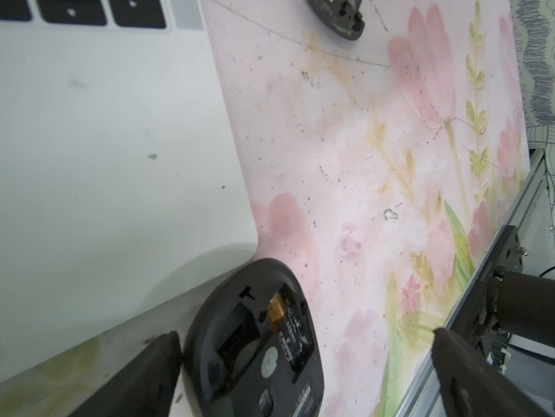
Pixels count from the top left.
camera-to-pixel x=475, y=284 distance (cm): 28.0
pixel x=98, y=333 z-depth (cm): 10.0
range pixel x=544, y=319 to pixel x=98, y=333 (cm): 34.7
